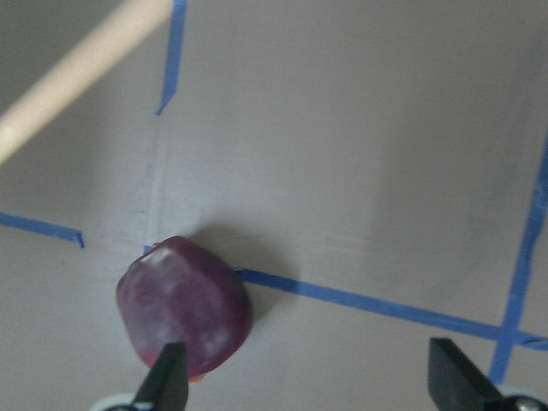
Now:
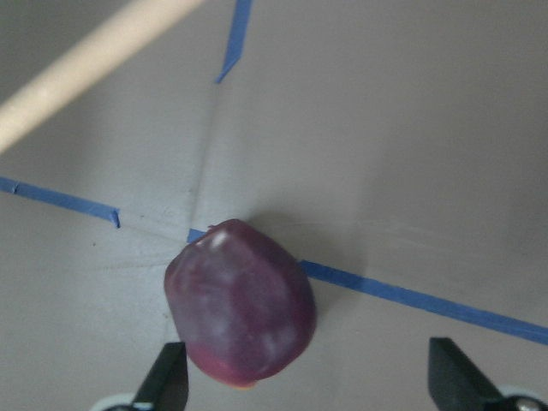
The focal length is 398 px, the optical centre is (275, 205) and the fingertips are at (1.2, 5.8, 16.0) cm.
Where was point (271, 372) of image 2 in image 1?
[211, 367]
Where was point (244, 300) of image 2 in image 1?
[182, 306]
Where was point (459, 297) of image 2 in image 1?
[381, 294]
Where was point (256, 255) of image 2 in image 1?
[192, 267]
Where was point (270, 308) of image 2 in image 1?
[205, 313]
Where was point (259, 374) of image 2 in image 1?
[202, 369]
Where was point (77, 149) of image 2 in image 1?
[41, 179]
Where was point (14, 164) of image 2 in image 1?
out of view
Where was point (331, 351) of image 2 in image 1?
[277, 346]
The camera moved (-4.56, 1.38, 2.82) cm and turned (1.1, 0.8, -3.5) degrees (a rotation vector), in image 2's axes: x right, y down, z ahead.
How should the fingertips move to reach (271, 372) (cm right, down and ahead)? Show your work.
In image 1: (211, 367)
Lens distortion: small
Corrected for the turn = (211, 367) rotated by (-1.1, -0.8, 3.5) degrees = (195, 372)
Shift in x = 195 − 271 = -76 px
Pixels from centre = 195 − 275 = -80 px
Depth = (focal length × move right − pixels from centre × move ahead) / shift = (398 × (-4.56) − (-80) × 2.82) / (-76) = (-1814.88 − (-225.6)) / (-76) = -1589.28 / (-76) = 20.9 cm
Right of the camera = (x − centre x) × depth / focal length = (271 − 275) × 20.9 / 398 = -0.2 cm
Down from the camera = (y − centre y) × depth / focal length = (372 − 205) × 20.9 / 398 = 8.8 cm
From the fingertips = (right, down, depth) − fingertips = (-0.2, 8.8, 20.9) − (1.2, 5.8, 16.0) = (-1.4, 3.0, 4.9) cm
Between the fingers? no
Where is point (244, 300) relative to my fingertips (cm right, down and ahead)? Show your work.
In image 1: (182, 306)
Lens distortion: small
Corrected for the turn = (182, 306) rotated by (-1.1, -0.8, 3.5) degrees = (169, 308)
Shift in x = 169 − 244 = -75 px
Pixels from centre = 169 − 275 = -106 px
Depth = (focal length × move right − pixels from centre × move ahead) / shift = (398 × (-4.56) − (-106) × 2.82) / (-75) = (-1814.88 − (-298.92)) / (-75) = -1515.96 / (-75) = 20.2 cm
Right of the camera = (x − centre x) × depth / focal length = (244 − 275) × 20.2 / 398 = -1.6 cm
Down from the camera = (y − centre y) × depth / focal length = (300 − 205) × 20.2 / 398 = 4.8 cm
From the fingertips = (right, down, depth) − fingertips = (-1.6, 4.8, 20.2) − (1.2, 5.8, 16.0) = (-2.8, -1.0, 4.2) cm
Between the fingers? no
